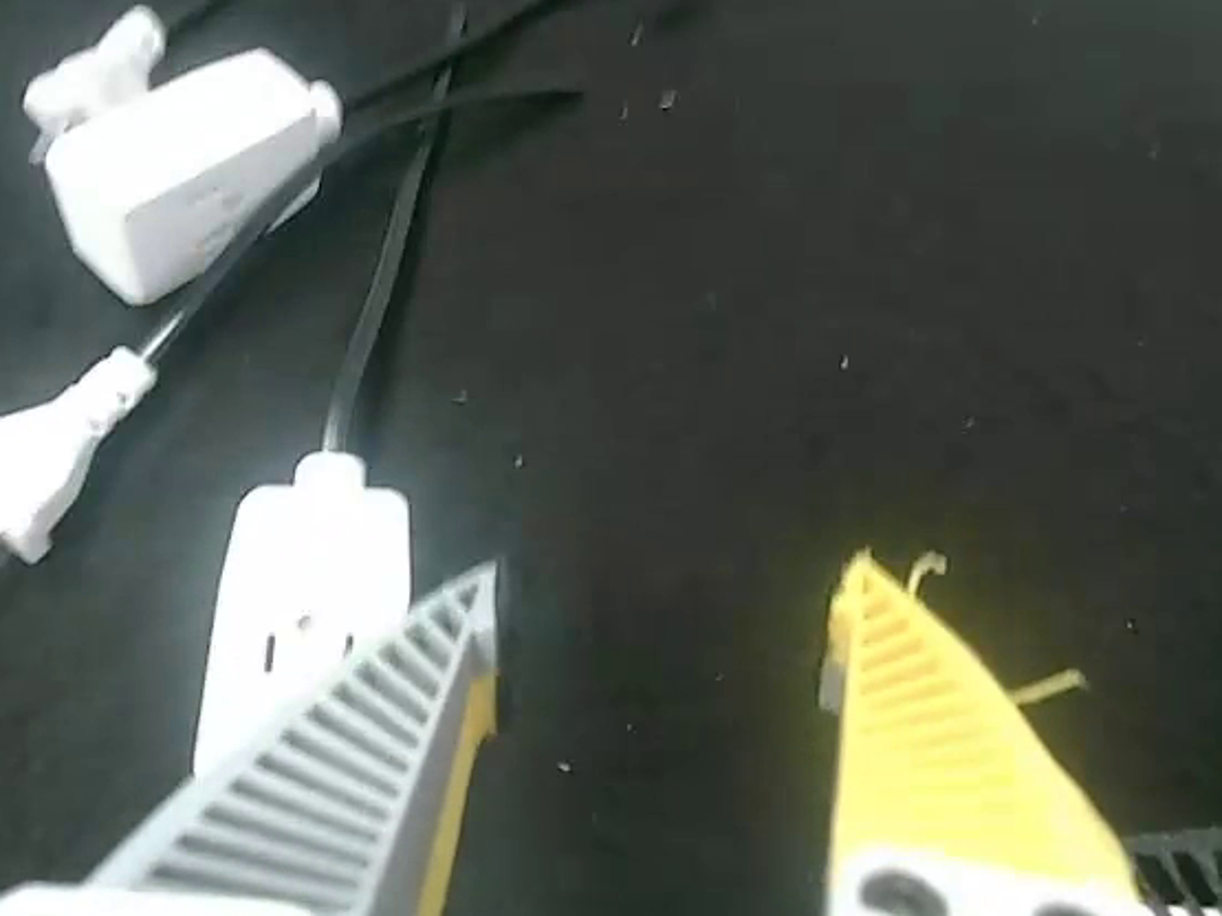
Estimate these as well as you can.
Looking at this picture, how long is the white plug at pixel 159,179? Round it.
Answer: 0.06 metres
